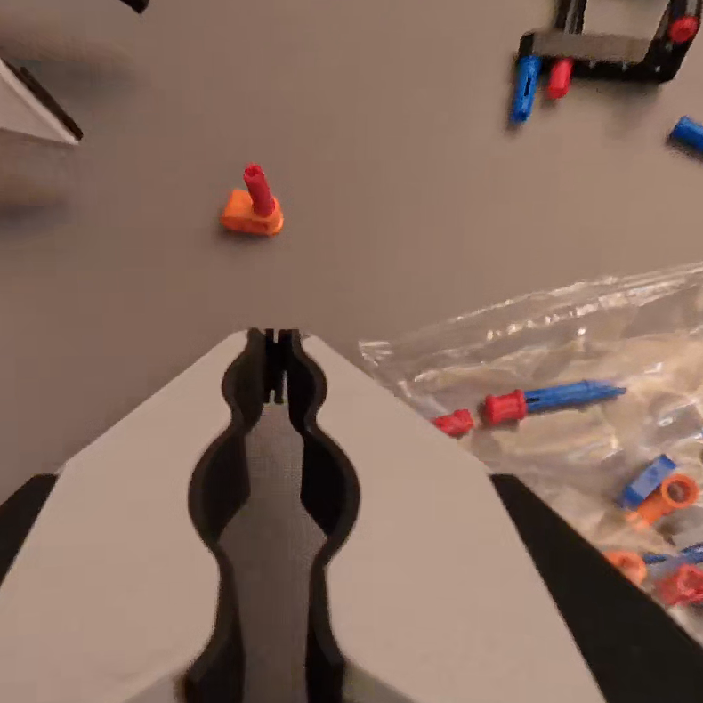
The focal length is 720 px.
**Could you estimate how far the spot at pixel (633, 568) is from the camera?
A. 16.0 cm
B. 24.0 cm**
A

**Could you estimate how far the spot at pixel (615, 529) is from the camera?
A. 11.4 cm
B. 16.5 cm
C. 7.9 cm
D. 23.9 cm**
B

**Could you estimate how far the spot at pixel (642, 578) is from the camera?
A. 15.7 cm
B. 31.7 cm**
A

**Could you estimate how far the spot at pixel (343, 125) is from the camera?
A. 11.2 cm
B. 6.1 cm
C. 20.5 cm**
C

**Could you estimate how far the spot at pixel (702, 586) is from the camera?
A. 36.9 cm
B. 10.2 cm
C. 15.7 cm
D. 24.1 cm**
C

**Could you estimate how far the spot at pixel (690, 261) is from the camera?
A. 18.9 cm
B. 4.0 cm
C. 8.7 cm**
A

